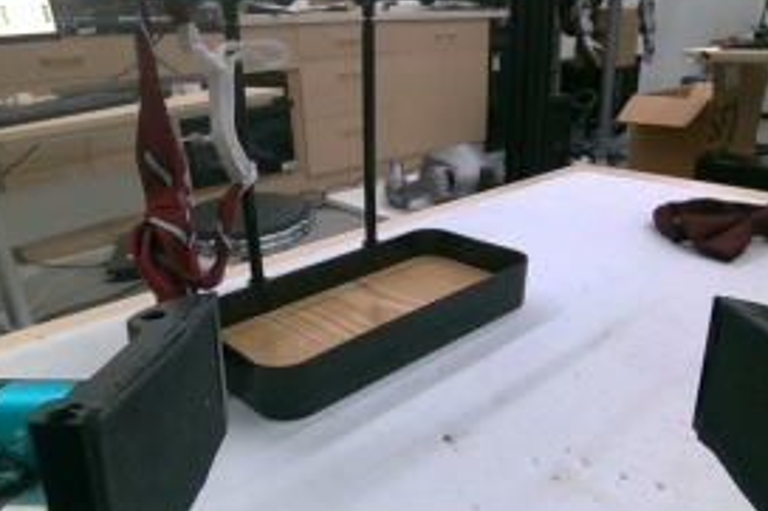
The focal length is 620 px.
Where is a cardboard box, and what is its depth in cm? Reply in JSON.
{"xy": [693, 119], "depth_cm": 207.3}
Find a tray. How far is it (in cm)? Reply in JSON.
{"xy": [340, 320], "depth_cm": 37.0}
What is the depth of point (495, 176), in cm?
265.5
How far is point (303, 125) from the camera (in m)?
2.842
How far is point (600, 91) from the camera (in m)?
3.371
